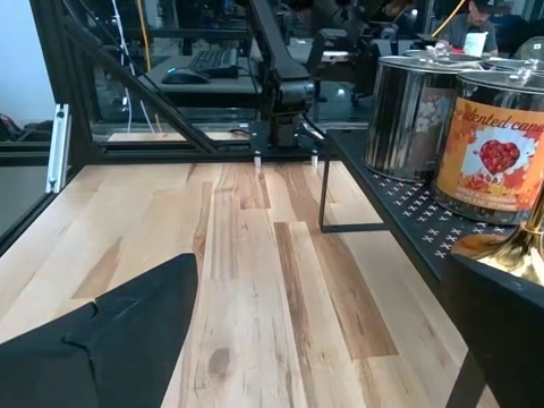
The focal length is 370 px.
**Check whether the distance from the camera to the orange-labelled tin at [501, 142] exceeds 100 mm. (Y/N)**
Y

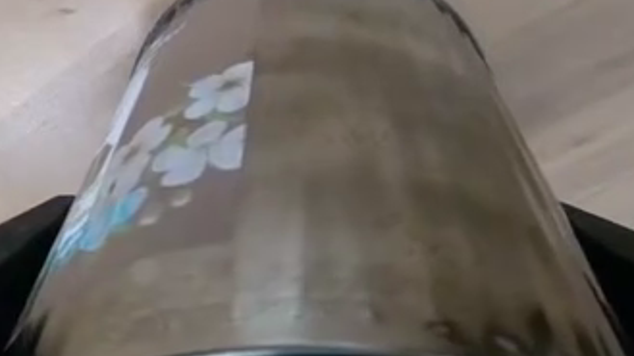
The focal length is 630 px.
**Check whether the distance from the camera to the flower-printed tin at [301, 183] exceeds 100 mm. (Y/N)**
N

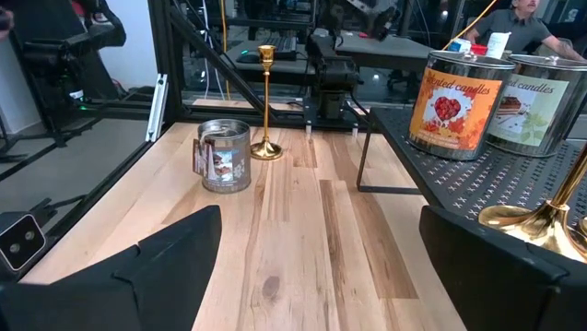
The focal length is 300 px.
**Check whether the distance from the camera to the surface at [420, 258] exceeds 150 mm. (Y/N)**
Y

